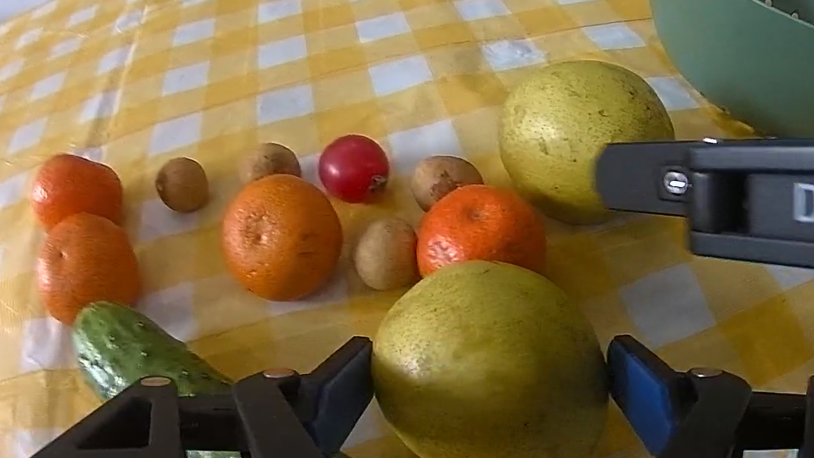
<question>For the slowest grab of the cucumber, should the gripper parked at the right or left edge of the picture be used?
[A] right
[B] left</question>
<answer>A</answer>
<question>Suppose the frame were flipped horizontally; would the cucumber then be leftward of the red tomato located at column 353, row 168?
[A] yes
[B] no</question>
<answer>B</answer>
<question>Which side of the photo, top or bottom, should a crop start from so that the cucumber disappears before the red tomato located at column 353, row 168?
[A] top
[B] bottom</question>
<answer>B</answer>
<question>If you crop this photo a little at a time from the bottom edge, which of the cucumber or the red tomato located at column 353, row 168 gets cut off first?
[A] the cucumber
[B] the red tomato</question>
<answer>A</answer>
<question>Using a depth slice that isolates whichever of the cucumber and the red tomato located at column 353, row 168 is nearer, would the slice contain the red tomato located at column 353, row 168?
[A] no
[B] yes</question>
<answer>A</answer>
